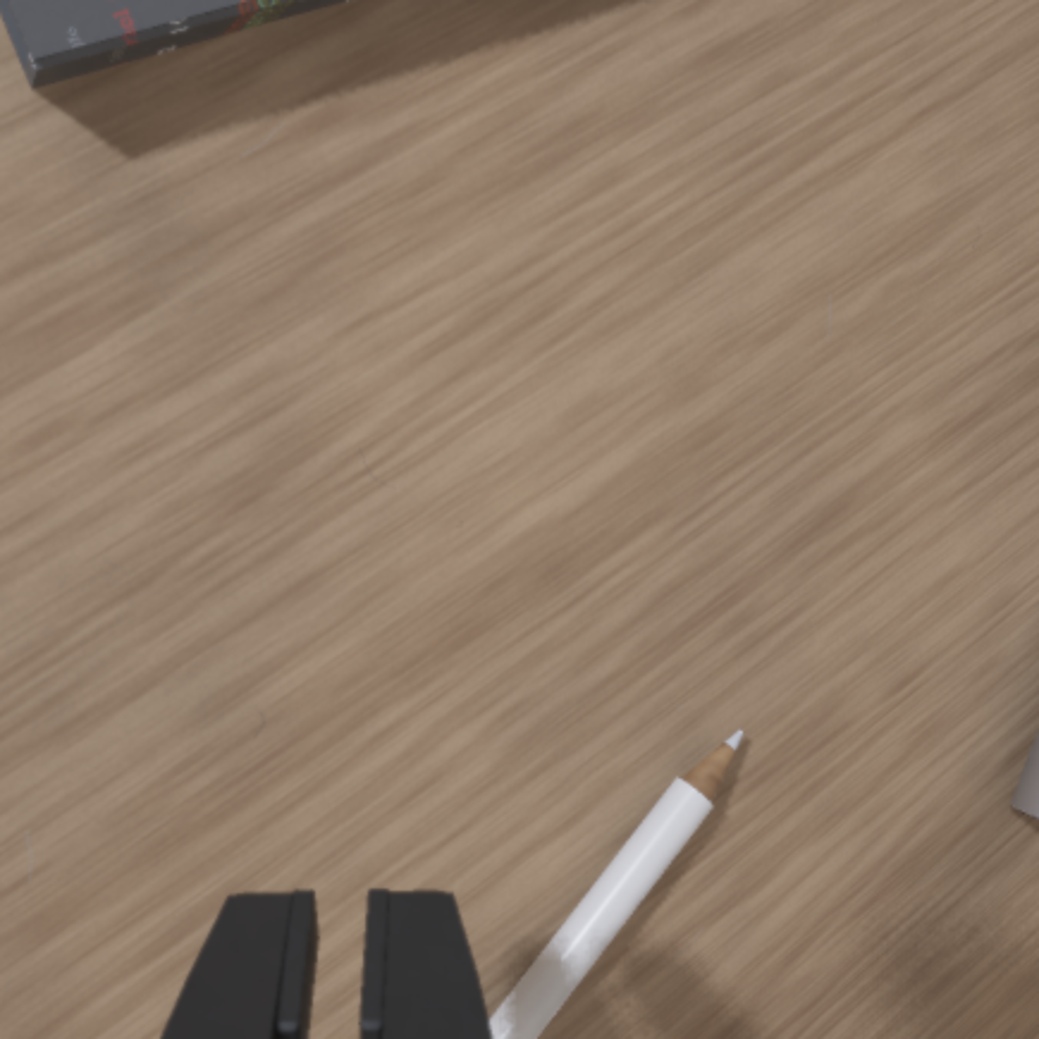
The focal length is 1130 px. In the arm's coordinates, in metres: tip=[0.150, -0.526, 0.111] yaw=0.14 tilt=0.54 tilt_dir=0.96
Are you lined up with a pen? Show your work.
Pen: pixel (607, 906)
Spot straight below the gripper: (232, 750)
Offset right in the image ≈ 0.060 m
Offset up in the image ≈ -0.034 m
Image right, in the arm's axes = (cos(yaw), sin(yaw)) = (cos(0.14), sin(0.14)) = (0.990, 0.140)
Image up, in the arm's axes = (-sin(yaw), cos(yaw)) = (-0.140, 0.990)
Move = offset right · image right + offset up · image up = 0.060 · (0.990, 0.140) + (-0.034) · (-0.140, 0.990) = (0.064, -0.025) m
Goal = tip + move = (0.150, -0.526) + (0.064, -0.025) = (0.214, -0.551) m
Distance to move = √(0.064² + (-0.025)²) = 0.069 m
Lined up (within 0.02 m)? 0.069 ≥ 0.02, so no
